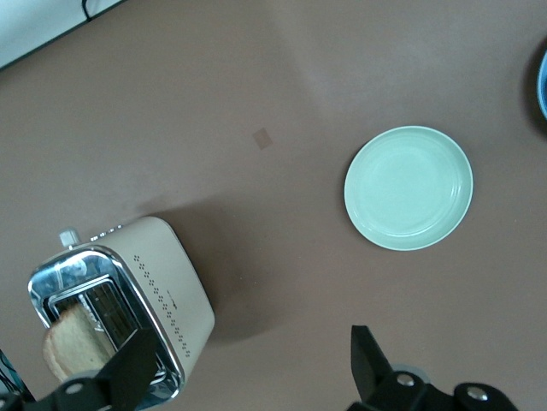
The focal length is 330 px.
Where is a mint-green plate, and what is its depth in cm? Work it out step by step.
Pixel: (408, 180)
Endpoints: (344, 188), (472, 188)
Apparent span = 472 - 344 = 128 px
True span ≈ 19.8 cm
Distance from the camera = focal length * true span / apparent span = 330 * 19.8 / 128 = 51.0 cm
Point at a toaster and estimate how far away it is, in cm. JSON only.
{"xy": [133, 278], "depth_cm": 42.9}
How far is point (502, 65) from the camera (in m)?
0.493
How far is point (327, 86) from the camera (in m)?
0.522
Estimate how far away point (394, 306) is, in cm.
58.9
